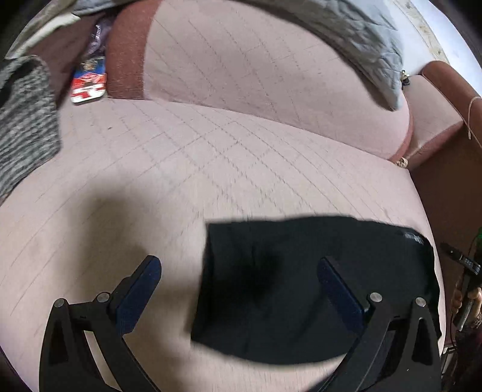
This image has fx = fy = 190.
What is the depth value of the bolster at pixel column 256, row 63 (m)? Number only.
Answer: 0.221
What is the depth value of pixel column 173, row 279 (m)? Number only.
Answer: 0.130
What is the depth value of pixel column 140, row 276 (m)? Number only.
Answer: 0.082
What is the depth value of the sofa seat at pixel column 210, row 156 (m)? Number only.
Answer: 0.203
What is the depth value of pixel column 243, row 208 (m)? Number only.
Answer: 0.181
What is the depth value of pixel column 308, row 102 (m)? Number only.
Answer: 0.276
